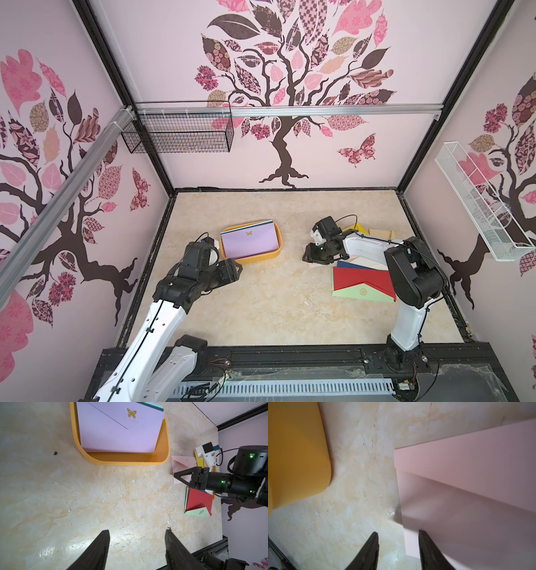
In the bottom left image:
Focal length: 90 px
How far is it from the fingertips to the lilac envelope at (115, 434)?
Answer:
20.9cm
